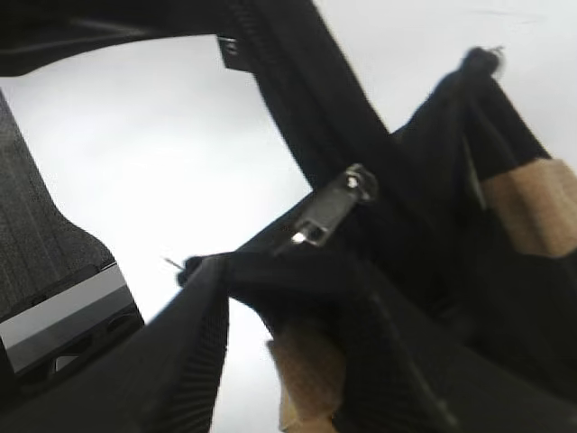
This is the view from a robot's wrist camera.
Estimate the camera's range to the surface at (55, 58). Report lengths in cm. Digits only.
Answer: 35.3
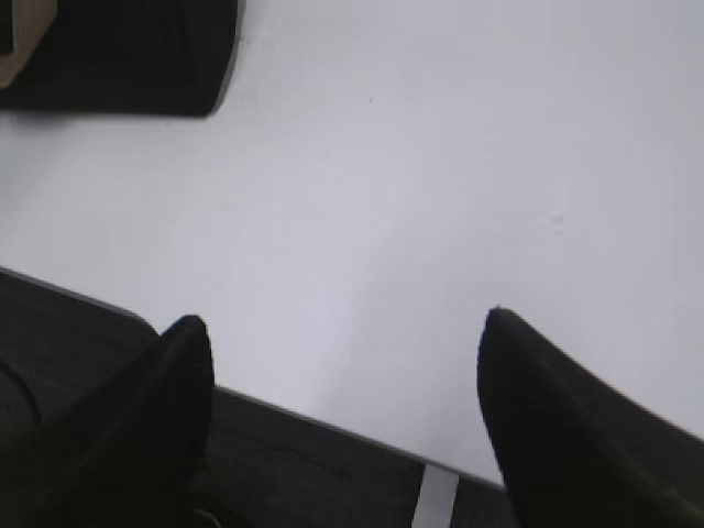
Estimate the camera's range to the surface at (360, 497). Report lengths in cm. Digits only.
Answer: 102.5
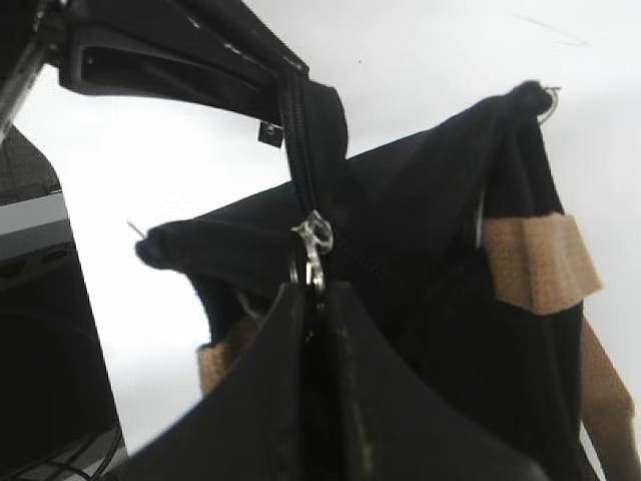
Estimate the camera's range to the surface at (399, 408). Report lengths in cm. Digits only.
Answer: 7.0
